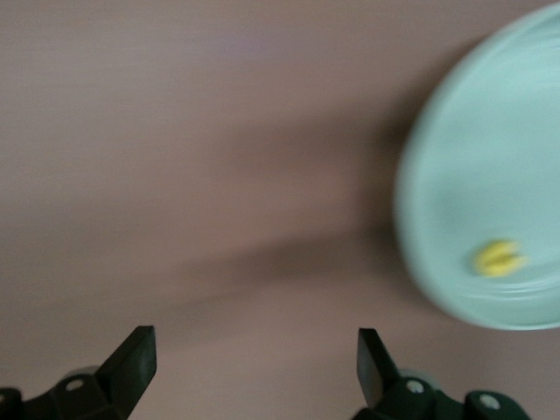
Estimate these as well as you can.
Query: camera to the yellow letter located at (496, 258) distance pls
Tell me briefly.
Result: In this image, the depth of the yellow letter located at (496, 258) is roughly 0.231 m.
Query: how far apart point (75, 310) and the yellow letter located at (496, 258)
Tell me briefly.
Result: Measured in 3D, the distance from point (75, 310) to the yellow letter located at (496, 258) is 0.294 m.
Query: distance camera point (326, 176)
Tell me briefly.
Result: In this image, the depth of point (326, 176) is roughly 0.219 m.
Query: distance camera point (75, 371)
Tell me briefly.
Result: Measured from the camera, point (75, 371) is 0.256 m away.
